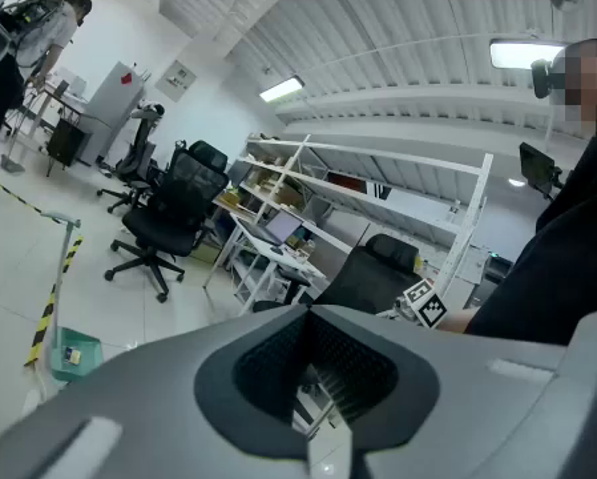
The camera is separated from the surface at x=448, y=129 by 1.74 m.
Relative to the camera, the surface at x=201, y=165 sits at a depth of 1.59 m.
From where the picture was taken, the surface at x=283, y=129 is about 4.23 m away.
In this image, the depth of the surface at x=447, y=80 is roughly 1.32 m.
The depth of the surface at x=337, y=124 is 3.10 m.
Checking the surface at x=325, y=69 against the surface at x=416, y=99, the one with less depth is the surface at x=416, y=99.
